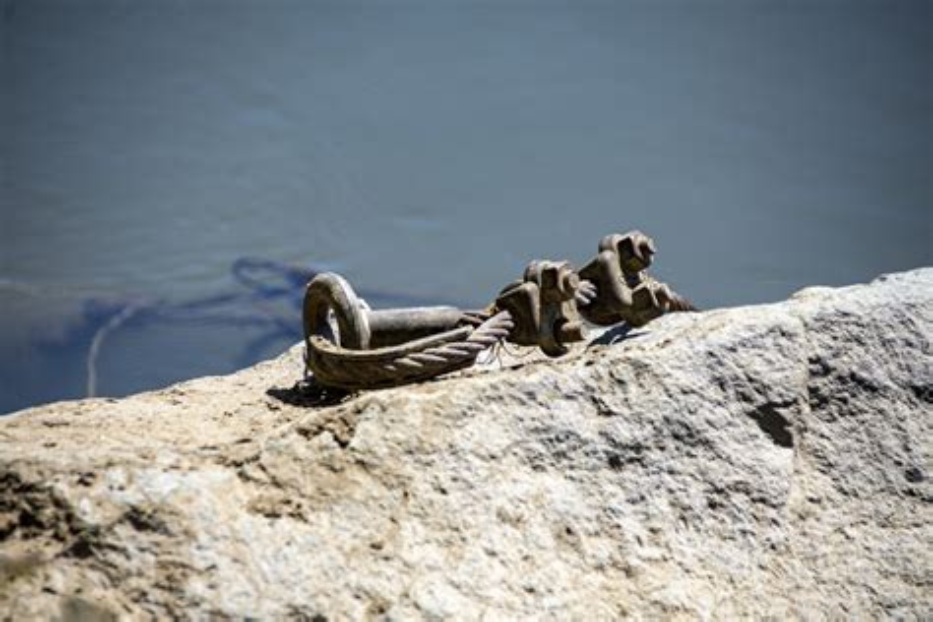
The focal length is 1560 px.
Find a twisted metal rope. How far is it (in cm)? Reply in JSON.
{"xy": [404, 357], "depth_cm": 122.8}
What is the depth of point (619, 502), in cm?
112.3
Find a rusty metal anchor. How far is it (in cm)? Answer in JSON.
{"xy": [477, 331], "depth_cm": 126.1}
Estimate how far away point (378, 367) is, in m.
1.23
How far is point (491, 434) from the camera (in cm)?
111.7
